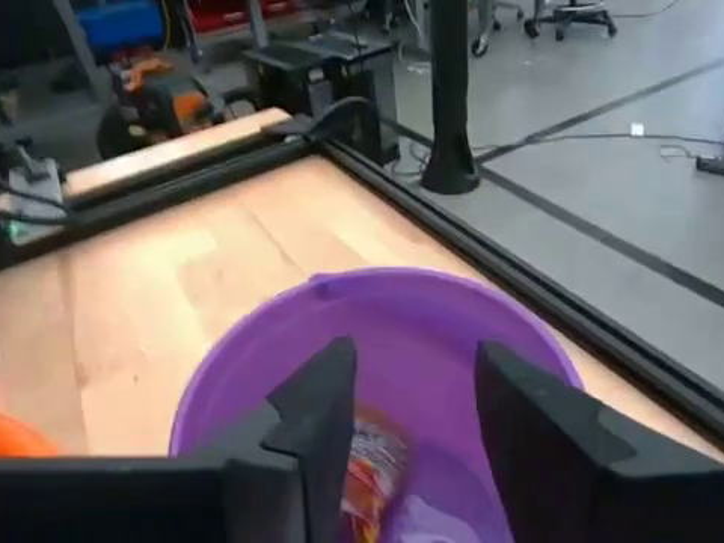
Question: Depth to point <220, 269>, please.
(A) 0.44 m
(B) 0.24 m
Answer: (A)

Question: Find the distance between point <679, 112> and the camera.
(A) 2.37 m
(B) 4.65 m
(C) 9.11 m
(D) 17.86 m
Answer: (A)

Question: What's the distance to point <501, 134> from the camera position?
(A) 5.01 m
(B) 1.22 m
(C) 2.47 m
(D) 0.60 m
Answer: (C)

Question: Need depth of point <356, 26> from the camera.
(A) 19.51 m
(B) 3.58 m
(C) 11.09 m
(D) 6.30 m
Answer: (B)

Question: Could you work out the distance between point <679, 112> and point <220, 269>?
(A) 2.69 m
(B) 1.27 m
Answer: (A)

